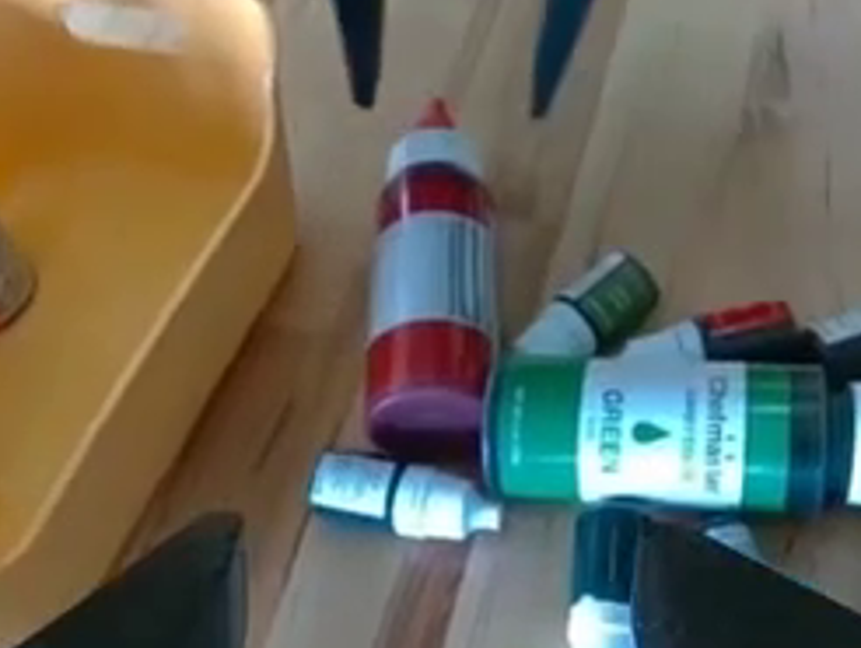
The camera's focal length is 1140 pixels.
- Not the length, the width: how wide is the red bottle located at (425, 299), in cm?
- About 3.4cm
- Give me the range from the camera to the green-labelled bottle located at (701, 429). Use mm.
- About 262mm
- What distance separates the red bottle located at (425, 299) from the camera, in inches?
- About 11.8in
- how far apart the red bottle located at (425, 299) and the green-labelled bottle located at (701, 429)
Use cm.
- About 7.9cm
